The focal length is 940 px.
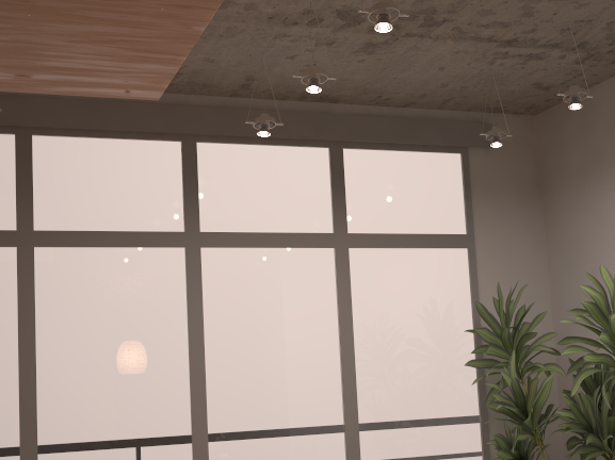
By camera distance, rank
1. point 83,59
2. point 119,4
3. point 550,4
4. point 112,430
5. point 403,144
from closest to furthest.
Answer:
point 119,4 → point 83,59 → point 550,4 → point 112,430 → point 403,144

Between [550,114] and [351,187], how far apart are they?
64.3 inches

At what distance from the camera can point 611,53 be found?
19.0 ft

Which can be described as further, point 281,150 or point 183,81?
point 281,150

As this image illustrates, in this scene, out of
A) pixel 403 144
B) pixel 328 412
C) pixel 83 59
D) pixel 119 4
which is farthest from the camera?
pixel 403 144

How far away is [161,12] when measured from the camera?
9.37ft

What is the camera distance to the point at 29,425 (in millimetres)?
5450

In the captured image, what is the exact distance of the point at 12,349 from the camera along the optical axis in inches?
217

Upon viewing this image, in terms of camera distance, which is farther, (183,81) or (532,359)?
(532,359)

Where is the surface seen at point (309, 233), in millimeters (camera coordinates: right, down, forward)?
(14, 27, 6262)

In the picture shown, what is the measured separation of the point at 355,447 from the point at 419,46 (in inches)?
102

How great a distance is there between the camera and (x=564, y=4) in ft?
16.4

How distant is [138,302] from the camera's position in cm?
580

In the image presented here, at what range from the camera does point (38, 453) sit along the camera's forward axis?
5.45 meters

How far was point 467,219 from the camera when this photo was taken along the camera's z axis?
670 centimetres

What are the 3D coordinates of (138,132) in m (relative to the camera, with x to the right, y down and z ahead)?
(-1.07, -0.61, 5.98)

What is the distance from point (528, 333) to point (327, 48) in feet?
7.11

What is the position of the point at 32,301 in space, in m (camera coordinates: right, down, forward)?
(-1.63, 0.43, 5.58)

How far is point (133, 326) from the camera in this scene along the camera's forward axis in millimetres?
5763

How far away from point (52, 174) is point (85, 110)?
0.45 m

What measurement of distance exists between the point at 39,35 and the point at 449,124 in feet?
13.7

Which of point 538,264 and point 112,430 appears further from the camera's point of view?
point 538,264

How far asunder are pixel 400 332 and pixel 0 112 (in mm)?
2922
